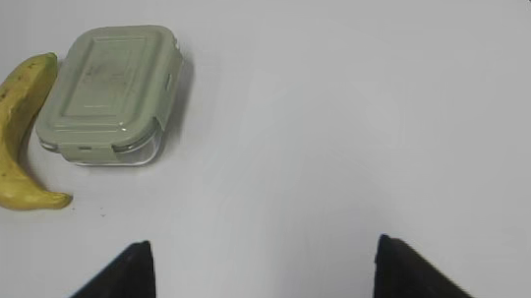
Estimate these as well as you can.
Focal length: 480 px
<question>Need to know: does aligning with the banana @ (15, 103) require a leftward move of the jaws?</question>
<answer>Yep.</answer>
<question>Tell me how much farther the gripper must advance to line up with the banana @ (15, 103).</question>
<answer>Approximately 0.350 m.</answer>
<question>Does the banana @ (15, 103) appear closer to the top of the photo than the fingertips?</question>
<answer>Yep.</answer>
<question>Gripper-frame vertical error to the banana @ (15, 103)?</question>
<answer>Down: 0.056 m.</answer>
